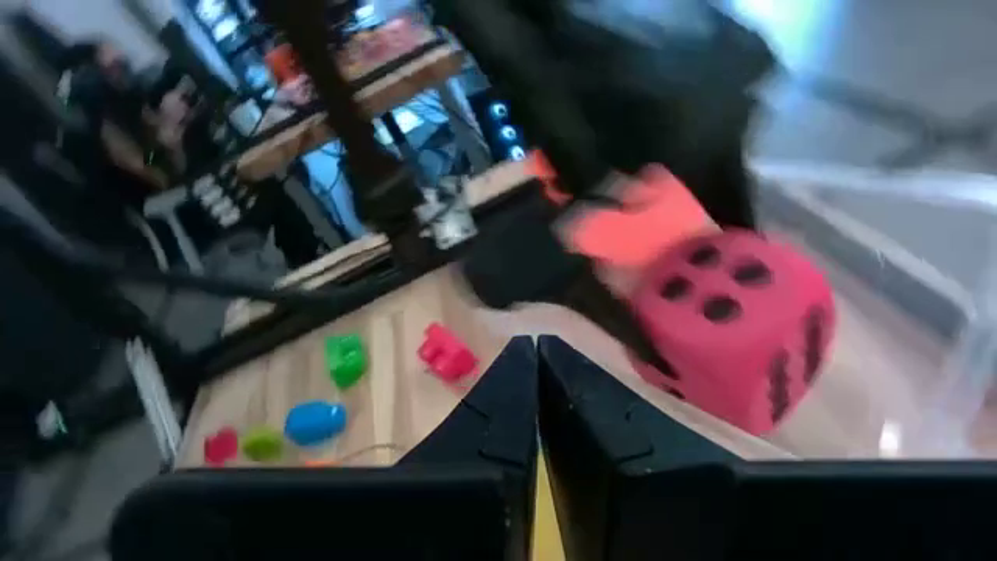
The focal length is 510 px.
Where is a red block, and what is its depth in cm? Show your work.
Location: (447, 357)
Opposite edges: (429, 369), (458, 340)
Size in the image = √((458 - 429)² + (369 - 340)²) = 41 px
Actual size ≈ 4.3 cm
Distance = focal length × actual size / size in the image = 510 × 4.3 / 41 = 53.5 cm
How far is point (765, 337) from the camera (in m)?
0.22
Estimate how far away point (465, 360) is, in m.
0.52
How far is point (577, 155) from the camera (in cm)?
22.2
